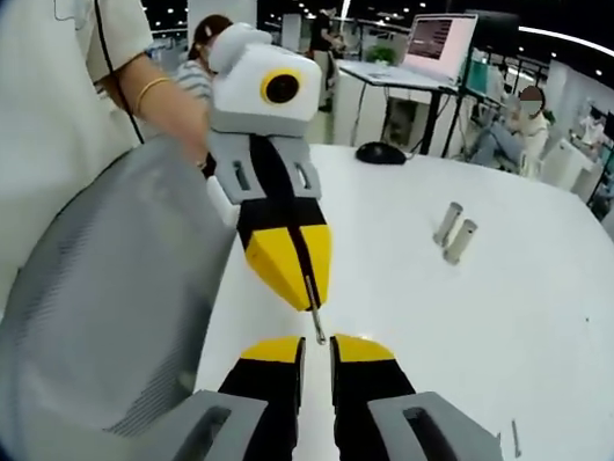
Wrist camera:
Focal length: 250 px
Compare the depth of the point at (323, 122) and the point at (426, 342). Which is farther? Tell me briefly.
The more distant is the point at (323, 122).
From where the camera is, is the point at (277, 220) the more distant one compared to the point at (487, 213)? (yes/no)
No.
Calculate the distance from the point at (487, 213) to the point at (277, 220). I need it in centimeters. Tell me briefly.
Somewhere around 43.4 centimetres.
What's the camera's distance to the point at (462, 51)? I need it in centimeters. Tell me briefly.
The depth is 41.0 centimetres.
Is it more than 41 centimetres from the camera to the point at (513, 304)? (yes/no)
No.
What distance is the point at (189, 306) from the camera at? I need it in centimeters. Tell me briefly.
About 25.6 centimetres from the camera.
